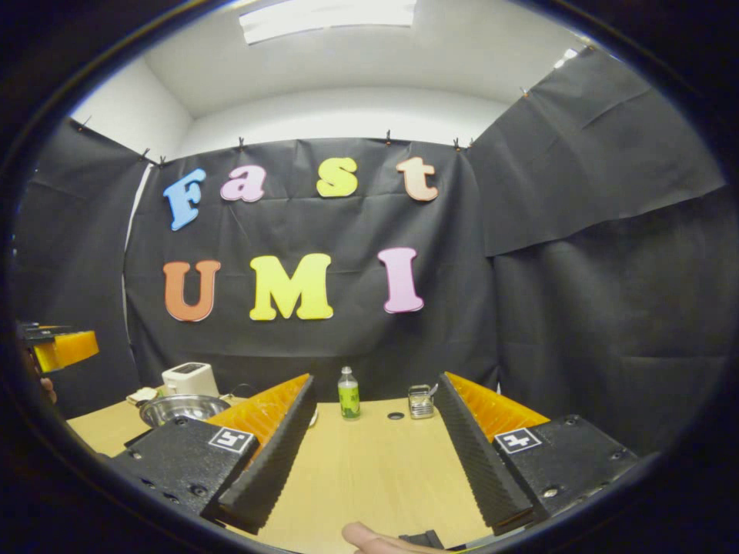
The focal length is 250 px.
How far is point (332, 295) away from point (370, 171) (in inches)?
27.16

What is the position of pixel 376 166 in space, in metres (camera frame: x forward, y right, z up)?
(1.113, 0.030, 0.619)

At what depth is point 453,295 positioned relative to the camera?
1.013 meters

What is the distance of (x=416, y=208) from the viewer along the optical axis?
107.8 centimetres

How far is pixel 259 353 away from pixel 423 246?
0.869 metres

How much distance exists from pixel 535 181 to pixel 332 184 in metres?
0.873

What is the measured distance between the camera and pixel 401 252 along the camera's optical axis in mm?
1040

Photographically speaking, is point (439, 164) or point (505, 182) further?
point (439, 164)

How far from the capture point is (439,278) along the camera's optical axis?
103.6 centimetres

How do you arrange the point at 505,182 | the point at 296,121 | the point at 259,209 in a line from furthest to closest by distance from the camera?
the point at 296,121, the point at 259,209, the point at 505,182

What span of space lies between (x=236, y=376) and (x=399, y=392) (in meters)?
0.714

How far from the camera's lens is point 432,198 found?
3.497 ft

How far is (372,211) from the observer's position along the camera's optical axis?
1.066 meters

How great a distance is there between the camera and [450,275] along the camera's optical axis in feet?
3.374

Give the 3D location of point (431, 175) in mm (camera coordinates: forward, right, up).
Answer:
(1100, 303, 572)

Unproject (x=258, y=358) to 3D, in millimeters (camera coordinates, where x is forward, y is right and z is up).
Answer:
(919, -472, -390)

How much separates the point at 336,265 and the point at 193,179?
0.944 meters

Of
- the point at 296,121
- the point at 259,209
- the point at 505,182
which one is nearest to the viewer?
the point at 505,182

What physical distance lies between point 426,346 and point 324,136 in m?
1.402

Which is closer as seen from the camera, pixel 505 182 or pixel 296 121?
pixel 505 182

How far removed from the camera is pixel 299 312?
99.3cm

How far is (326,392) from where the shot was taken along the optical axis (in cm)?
91.9
